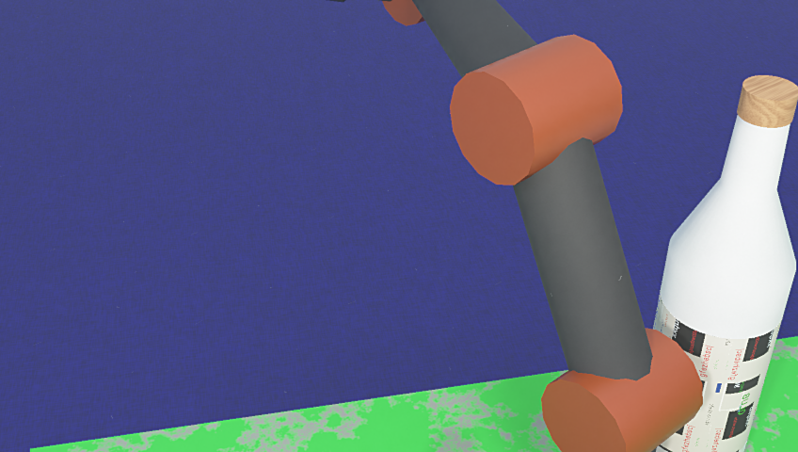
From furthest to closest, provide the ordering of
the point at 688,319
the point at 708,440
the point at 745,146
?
the point at 708,440, the point at 688,319, the point at 745,146

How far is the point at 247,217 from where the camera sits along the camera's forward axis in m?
2.18

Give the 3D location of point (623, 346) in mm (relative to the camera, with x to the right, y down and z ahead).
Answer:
(127, 68, 558)

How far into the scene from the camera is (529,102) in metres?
0.51

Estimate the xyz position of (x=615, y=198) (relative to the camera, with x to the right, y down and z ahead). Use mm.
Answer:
(490, -63, 2227)

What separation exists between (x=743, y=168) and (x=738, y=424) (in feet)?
0.61

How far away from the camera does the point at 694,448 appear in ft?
2.16

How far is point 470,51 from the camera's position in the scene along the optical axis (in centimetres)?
60.8

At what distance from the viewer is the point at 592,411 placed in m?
0.56

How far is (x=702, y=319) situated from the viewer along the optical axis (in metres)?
0.60

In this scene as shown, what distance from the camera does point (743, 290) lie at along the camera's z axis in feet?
1.90

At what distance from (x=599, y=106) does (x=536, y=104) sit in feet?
0.15

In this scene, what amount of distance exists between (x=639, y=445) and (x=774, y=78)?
22.0cm

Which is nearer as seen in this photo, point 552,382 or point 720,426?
point 552,382

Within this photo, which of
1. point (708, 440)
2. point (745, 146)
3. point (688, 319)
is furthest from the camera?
point (708, 440)

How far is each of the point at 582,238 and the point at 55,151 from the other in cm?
210.4

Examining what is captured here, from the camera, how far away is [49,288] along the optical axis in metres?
1.98

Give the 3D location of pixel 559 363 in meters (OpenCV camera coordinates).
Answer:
(0.292, 0.249, 1.792)

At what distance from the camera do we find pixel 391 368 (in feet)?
5.85

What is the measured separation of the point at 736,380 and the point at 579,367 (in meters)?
0.12

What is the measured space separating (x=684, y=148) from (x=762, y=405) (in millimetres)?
1725

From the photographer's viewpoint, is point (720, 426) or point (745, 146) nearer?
point (745, 146)

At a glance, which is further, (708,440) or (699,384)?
(708,440)
